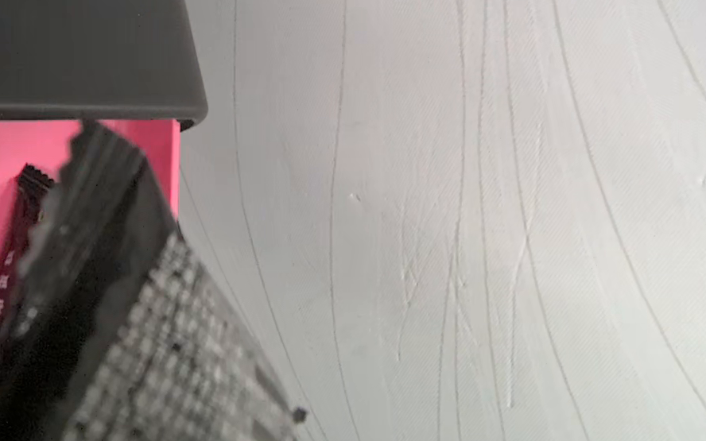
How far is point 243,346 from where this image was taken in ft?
0.24

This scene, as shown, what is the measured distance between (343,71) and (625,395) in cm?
30.5

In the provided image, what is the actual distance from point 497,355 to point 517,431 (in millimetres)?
62

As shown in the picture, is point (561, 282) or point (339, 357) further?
point (339, 357)

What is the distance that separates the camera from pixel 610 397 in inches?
18.98

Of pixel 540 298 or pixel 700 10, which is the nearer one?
pixel 700 10

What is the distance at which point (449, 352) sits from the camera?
0.50m

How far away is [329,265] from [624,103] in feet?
0.80

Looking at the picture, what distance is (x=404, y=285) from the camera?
0.49m

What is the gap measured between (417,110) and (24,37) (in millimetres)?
354

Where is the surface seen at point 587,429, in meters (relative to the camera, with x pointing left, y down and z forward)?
(-0.166, 0.144, 0.494)

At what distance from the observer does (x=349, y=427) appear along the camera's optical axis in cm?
55.0

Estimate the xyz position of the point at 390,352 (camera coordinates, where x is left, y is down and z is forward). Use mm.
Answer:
(-25, 106, 514)

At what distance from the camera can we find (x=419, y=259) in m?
0.48

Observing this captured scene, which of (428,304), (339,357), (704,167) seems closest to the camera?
(704,167)

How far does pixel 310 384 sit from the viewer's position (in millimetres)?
546

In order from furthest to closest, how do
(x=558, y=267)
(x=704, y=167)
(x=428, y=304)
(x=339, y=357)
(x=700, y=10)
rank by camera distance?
(x=339, y=357) → (x=428, y=304) → (x=558, y=267) → (x=704, y=167) → (x=700, y=10)

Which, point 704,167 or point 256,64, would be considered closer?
point 704,167

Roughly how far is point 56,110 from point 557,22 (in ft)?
1.21

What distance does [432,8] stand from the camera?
42.0 centimetres

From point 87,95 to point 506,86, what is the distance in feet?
1.14

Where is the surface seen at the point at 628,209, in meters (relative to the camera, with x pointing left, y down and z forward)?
(-0.180, -0.011, 0.437)

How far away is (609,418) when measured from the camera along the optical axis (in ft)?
1.60
